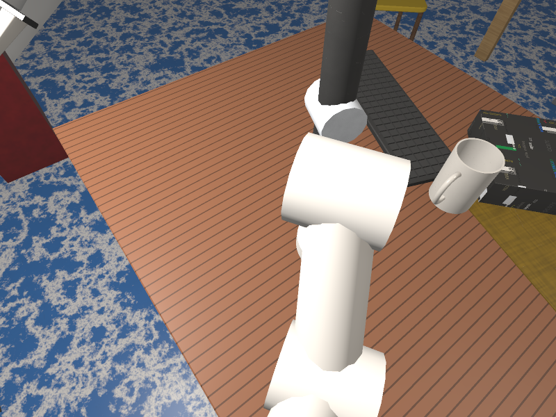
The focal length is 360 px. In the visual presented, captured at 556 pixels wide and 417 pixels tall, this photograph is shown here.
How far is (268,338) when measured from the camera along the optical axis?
0.521 metres

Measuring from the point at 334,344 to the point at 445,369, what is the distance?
29.4 centimetres

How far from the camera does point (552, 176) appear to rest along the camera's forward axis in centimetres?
63.9

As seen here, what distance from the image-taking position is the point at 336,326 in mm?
308

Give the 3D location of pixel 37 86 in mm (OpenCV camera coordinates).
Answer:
(-1509, -766, 2240)

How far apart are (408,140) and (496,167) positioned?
0.613 feet

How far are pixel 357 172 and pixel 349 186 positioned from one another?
1.3cm

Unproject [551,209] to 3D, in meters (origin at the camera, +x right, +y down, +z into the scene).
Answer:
(0.501, 0.002, 0.653)

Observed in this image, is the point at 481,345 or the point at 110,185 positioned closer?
the point at 481,345

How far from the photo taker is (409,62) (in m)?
0.931

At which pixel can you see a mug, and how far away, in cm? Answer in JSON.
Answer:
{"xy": [465, 176], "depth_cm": 58.2}

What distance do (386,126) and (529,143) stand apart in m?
0.267

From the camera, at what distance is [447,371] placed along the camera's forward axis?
0.504 m

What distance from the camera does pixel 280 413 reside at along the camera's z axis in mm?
303

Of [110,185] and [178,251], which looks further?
[110,185]

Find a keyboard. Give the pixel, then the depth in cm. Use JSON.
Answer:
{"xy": [399, 122], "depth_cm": 77.3}

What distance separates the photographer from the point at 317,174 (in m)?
0.292

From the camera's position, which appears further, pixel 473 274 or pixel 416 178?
pixel 416 178

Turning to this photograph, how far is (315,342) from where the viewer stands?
0.313m
